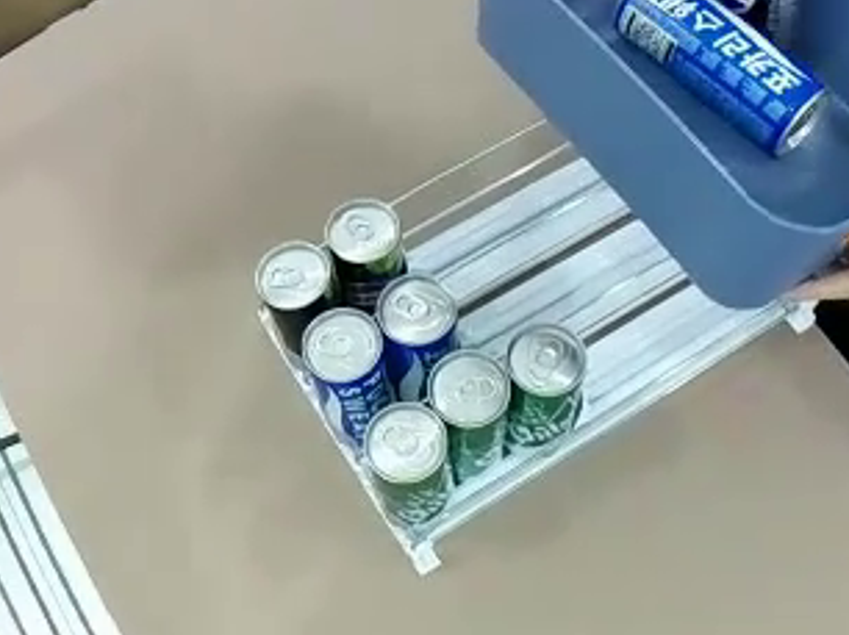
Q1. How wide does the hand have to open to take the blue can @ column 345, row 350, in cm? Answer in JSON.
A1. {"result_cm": 4.4}

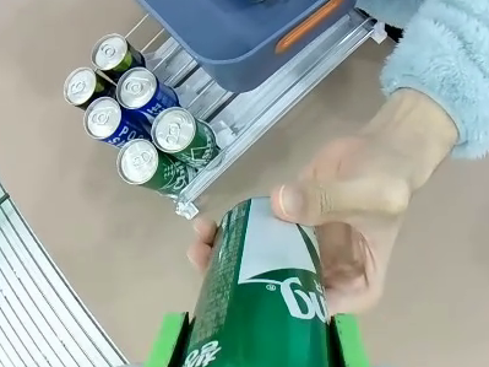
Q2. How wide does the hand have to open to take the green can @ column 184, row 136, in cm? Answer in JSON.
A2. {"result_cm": 4.9}

